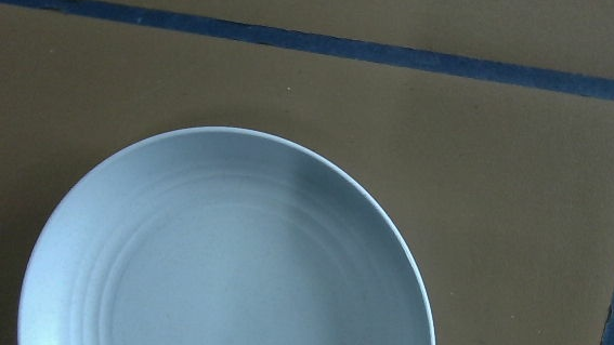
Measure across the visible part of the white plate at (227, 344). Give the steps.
Actual size ≈ 21.6 cm
Edge pixels: (20, 314), (430, 314)
Size in the image = 430 − 20 = 410 px
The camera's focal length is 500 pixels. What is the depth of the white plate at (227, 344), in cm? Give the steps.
Depth = focal length × actual size / size in the image = 500 × 21.6 / 410 = 26.3 cm
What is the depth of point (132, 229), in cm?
27.0
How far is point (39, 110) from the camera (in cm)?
30.1
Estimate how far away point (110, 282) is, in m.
0.273
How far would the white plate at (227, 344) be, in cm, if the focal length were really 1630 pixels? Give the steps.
Depth = focal length × actual size / size in the image = 1630 × 21.6 / 410 = 85.9 cm
